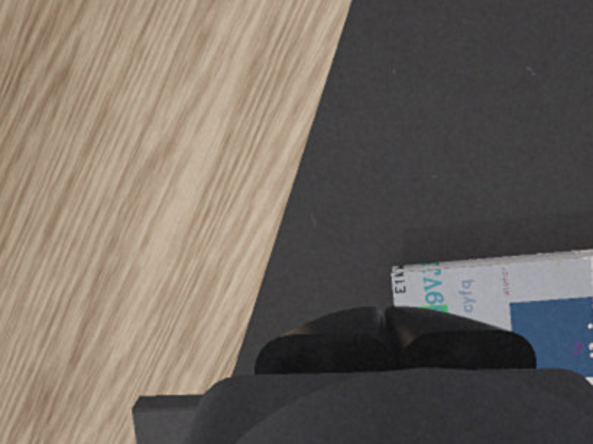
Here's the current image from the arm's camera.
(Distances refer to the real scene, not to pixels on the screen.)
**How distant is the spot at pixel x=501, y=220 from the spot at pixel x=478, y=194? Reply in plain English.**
The vector from the spot at pixel x=478, y=194 to the spot at pixel x=501, y=220 has a length of 0.018m.

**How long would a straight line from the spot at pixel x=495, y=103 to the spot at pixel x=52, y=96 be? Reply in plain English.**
The distance separating the spot at pixel x=495, y=103 and the spot at pixel x=52, y=96 is roughly 0.239m.

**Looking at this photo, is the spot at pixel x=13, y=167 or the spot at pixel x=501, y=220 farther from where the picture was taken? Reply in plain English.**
Seen from the camera, of the spot at pixel x=13, y=167 and the spot at pixel x=501, y=220 the further one is the spot at pixel x=13, y=167.

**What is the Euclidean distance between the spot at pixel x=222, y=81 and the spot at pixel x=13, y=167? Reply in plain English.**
Taking depth into account, the spot at pixel x=222, y=81 and the spot at pixel x=13, y=167 are 0.131m apart.

